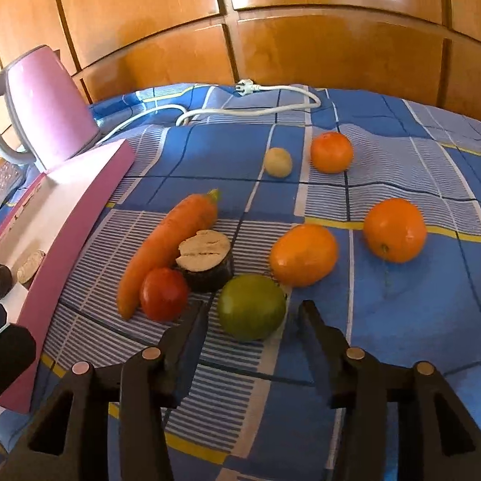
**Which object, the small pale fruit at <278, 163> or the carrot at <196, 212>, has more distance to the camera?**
The small pale fruit.

